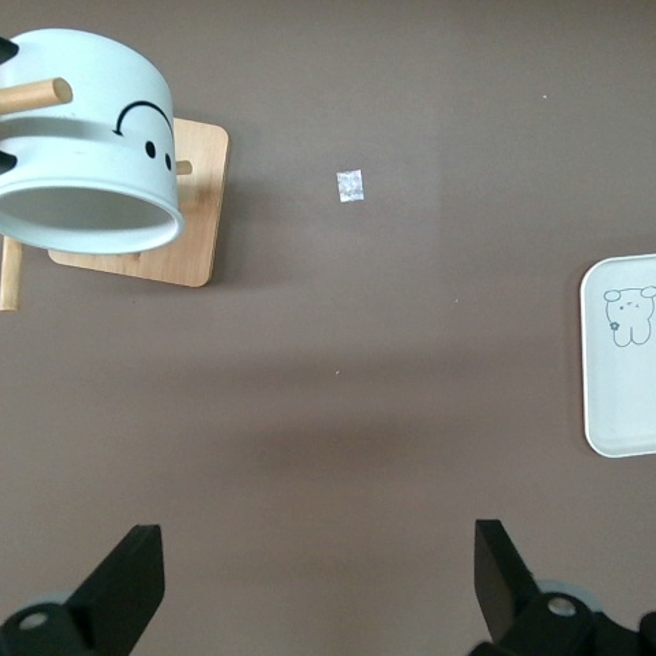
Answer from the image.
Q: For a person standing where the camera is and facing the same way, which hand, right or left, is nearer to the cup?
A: Left
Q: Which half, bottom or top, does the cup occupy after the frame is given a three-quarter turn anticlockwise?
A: Top
